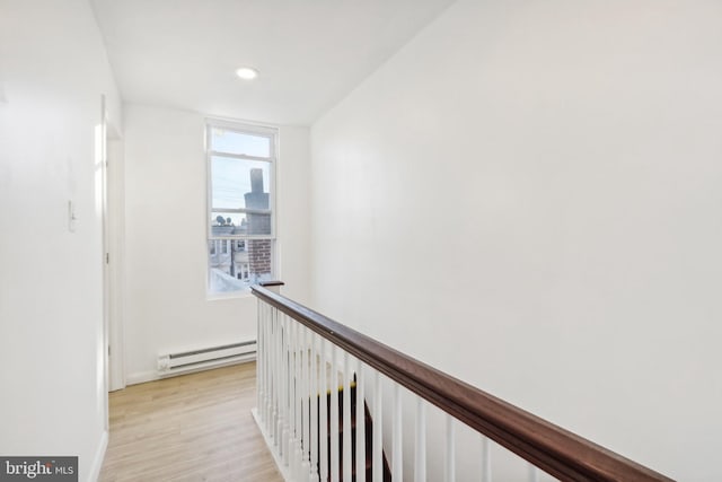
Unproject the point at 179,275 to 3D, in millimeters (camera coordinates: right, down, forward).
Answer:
(-1831, 354, 3248)

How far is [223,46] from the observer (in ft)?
7.18

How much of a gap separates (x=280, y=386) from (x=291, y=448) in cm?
33

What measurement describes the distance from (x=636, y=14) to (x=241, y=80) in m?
2.56

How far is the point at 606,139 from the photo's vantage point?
3.90ft

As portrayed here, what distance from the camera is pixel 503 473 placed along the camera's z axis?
1549 mm

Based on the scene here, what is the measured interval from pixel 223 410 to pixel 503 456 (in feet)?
6.67

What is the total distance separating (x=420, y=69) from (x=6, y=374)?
2.37m

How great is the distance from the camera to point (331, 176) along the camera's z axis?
11.1 feet

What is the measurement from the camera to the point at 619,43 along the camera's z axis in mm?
1150

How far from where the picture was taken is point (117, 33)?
80.0 inches

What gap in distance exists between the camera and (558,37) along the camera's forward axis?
1337mm

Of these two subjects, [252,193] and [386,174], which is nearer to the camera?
[386,174]

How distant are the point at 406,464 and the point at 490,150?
2.10 meters

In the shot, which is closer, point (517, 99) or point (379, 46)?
point (517, 99)

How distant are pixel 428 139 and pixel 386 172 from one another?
49 centimetres

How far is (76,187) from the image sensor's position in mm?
1470

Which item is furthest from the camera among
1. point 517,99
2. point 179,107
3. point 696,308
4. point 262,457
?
point 179,107

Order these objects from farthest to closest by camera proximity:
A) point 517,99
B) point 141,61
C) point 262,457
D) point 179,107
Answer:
point 179,107 → point 141,61 → point 262,457 → point 517,99

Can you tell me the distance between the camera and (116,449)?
205cm

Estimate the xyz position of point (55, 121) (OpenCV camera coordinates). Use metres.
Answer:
(-1.16, -0.46, 1.22)

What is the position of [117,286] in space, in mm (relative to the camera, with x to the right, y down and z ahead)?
(-2216, 411, 2928)

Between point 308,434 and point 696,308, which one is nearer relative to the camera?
point 696,308
